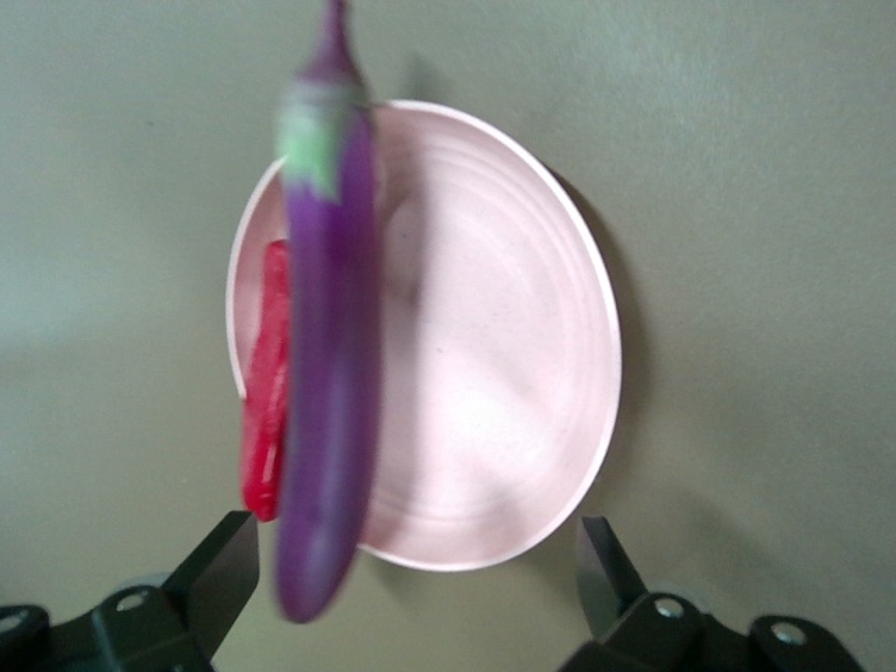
Please identify which of the red chili located at (265, 406) and the purple eggplant located at (329, 363) is closest to the gripper fingertips. Tell me briefly. Pretty sure it's the purple eggplant.
gripper axis vs the pale pink plate located at (492, 352): inside 2.6 centimeters? Answer yes or no. no
What depth does the camera see the pale pink plate located at (492, 352) at, in cm? Tell me briefly. It's about 22.7 centimeters away.
